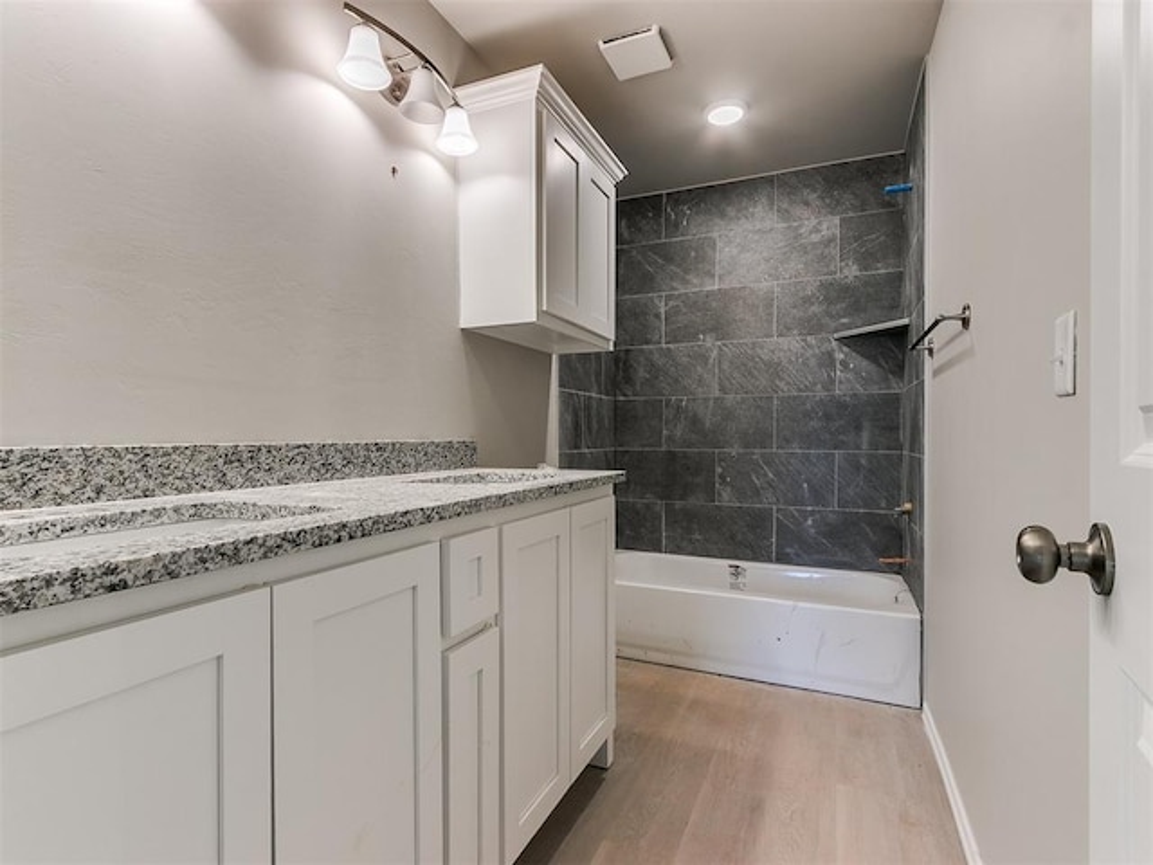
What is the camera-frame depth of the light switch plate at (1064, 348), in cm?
88.0
